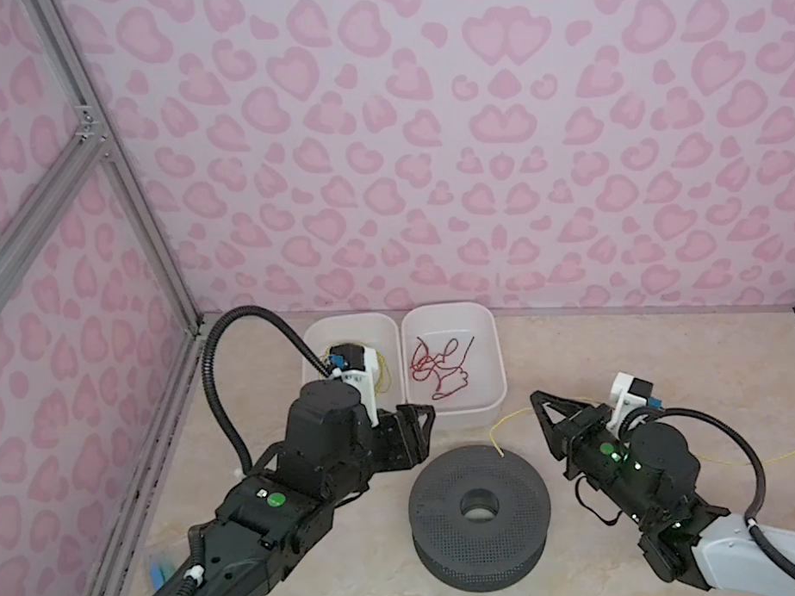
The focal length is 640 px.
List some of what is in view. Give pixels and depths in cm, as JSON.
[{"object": "dark grey cable spool", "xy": [490, 545], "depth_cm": 86.3}, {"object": "red cable", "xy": [424, 363], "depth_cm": 114.4}]
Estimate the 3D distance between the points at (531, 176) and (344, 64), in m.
0.333
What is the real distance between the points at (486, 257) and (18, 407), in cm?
74.5
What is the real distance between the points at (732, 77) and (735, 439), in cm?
52.7
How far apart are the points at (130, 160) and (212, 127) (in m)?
0.148
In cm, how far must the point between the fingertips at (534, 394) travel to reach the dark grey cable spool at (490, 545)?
21.5
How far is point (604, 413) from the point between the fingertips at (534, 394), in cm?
11.3
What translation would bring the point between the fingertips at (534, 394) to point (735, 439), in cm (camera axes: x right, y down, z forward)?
24.6, 5.4, -2.2
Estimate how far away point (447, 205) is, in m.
1.088
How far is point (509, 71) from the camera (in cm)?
92.8
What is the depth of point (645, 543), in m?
0.682
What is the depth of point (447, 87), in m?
0.942
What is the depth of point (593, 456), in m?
0.733
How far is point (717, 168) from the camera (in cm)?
103.6
